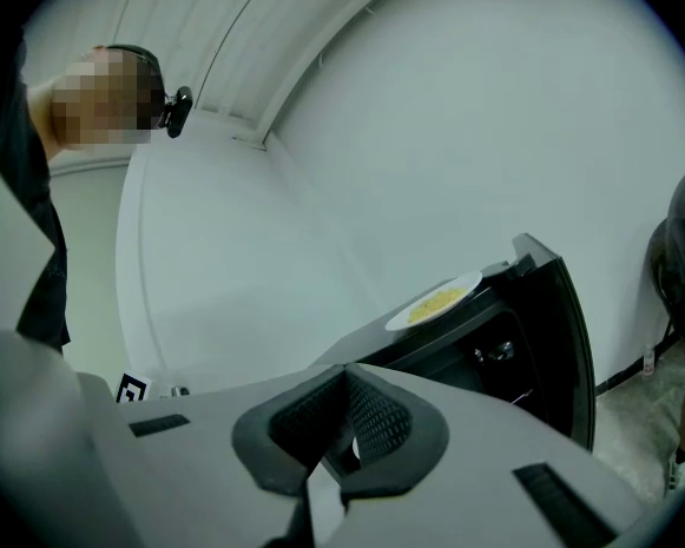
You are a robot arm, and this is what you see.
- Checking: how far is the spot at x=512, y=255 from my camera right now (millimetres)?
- I'd say 521 mm.
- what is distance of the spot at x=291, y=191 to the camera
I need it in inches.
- Maybe 46.8 in.
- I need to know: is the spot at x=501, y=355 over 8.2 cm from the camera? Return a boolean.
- true
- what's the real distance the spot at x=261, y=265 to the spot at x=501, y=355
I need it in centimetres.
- It's about 87.4 cm.
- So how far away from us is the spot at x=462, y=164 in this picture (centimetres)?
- Depth: 57.2 cm.
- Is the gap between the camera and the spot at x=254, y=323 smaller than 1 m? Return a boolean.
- true
